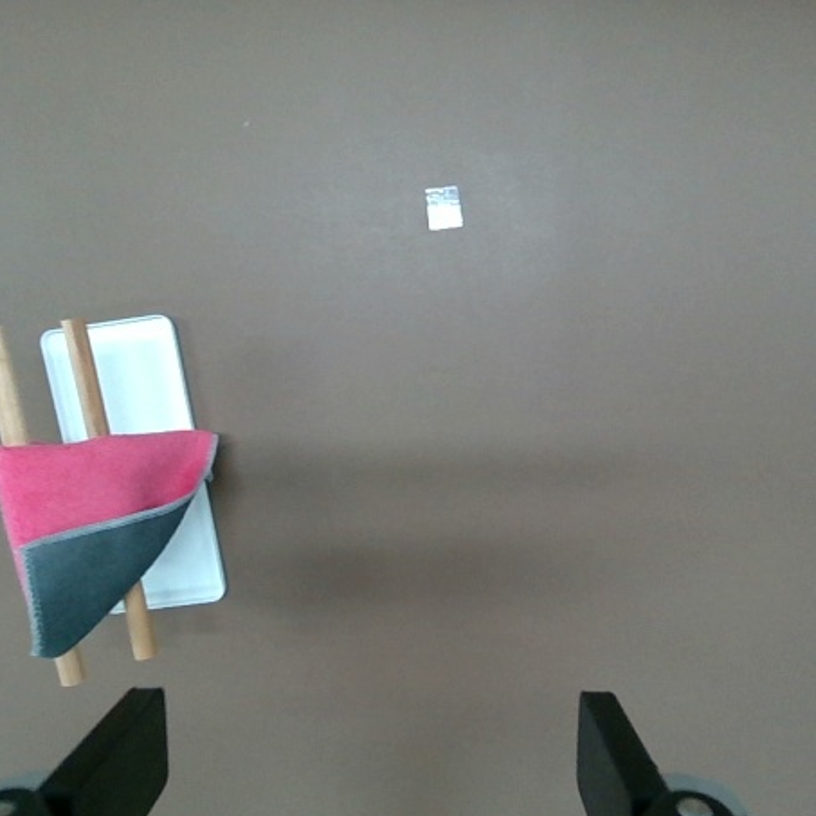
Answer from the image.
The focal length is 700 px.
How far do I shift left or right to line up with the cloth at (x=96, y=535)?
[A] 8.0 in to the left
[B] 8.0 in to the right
A
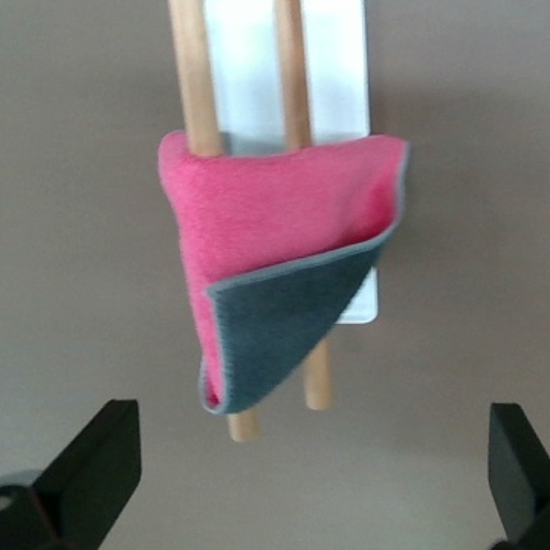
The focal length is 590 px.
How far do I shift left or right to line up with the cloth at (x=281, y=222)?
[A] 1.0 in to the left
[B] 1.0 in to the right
A
